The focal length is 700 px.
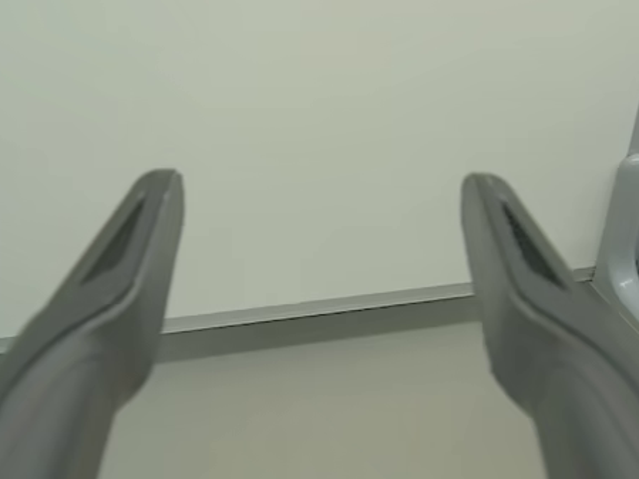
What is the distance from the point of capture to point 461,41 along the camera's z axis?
67.9 centimetres

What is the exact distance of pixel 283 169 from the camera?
710mm

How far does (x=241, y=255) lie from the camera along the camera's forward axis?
29.67 inches

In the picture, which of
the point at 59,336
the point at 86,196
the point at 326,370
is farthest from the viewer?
the point at 326,370

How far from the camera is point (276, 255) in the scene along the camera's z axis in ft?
2.51

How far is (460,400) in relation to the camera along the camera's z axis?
31.28 inches

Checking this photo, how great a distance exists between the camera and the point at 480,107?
72.4cm

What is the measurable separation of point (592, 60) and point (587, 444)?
73.6cm

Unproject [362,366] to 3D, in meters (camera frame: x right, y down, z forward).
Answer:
(0.051, 0.146, 0.835)

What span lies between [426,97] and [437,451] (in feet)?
1.18

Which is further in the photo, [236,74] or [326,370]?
[326,370]

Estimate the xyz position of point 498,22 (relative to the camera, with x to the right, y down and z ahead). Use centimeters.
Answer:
(17.9, -21.6, 67.7)

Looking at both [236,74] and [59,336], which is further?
[236,74]

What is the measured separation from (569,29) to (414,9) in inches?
6.79

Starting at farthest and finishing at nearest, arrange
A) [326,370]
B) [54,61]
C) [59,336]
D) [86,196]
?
1. [326,370]
2. [86,196]
3. [54,61]
4. [59,336]

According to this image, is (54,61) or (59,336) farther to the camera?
(54,61)

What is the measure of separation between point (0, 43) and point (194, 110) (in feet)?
0.59

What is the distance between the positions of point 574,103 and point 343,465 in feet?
1.47

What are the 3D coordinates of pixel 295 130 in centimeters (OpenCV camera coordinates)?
(-2.3, -10.9, 68.7)

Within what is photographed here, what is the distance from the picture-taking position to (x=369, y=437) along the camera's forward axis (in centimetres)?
75.2

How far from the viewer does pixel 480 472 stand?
2.363 feet

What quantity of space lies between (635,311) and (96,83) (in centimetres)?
64.2

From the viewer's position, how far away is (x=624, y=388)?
7.3 centimetres
